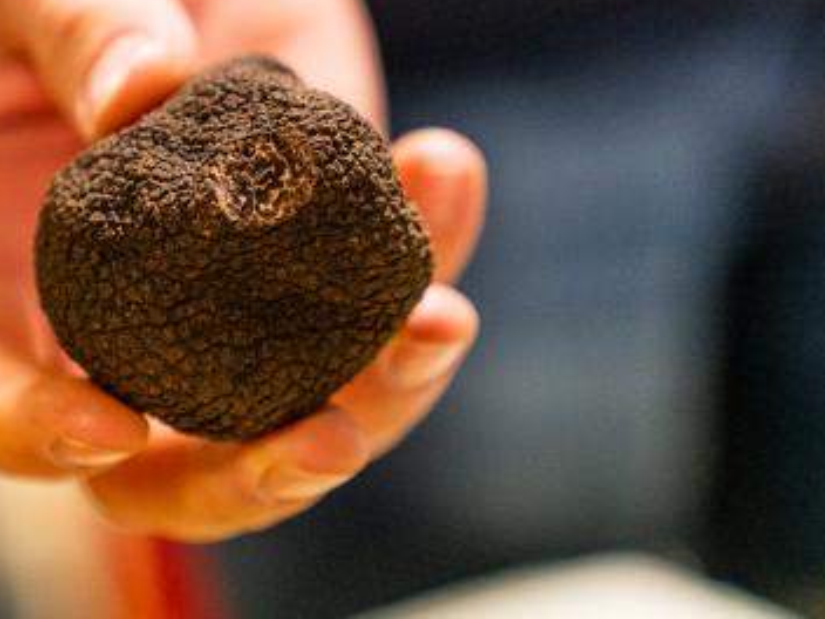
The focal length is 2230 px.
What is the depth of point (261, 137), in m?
0.349
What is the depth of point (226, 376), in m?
0.356
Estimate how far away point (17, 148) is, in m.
0.444
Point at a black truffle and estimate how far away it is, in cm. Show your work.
Position in the image: (233, 254)
Opposite edges: (55, 329), (397, 184)
Size in pixels = sqrt((397 - 55)^2 + (329 - 184)^2) = 371 px
Real size ≈ 5.9 cm
Depth = focal length * real size / size in pixels = 2230 * 5.9 / 371 = 35.5 cm
